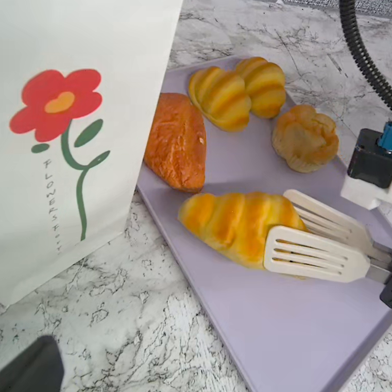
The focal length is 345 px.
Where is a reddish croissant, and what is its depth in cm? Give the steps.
Position in the image: (177, 148)
Edges: (173, 188), (179, 93)
Size in pixels = √((179 − 173)² + (188 − 93)²) = 95 px
Real size ≈ 10.2 cm
Depth = focal length × real size ÷ size in pixels = 345 × 10.2 ÷ 95 = 37.0 cm
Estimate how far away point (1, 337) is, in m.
0.262
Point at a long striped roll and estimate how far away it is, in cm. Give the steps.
Position in the image: (227, 221)
Edges: (219, 252), (262, 192)
Size in pixels = √((262 − 219)² + (252 − 192)²) = 74 px
Real size ≈ 6.4 cm
Depth = focal length × real size ÷ size in pixels = 345 × 6.4 ÷ 74 = 29.8 cm
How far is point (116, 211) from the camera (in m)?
0.274
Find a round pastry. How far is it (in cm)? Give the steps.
Position in the image: (305, 138)
Edges: (286, 111), (325, 164)
Size in pixels = √((325 − 286)² + (164 − 111)²) = 66 px
Real size ≈ 7.9 cm
Depth = focal length × real size ÷ size in pixels = 345 × 7.9 ÷ 66 = 41.3 cm
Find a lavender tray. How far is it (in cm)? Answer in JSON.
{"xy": [280, 323], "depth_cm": 33.9}
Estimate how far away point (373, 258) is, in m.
0.302
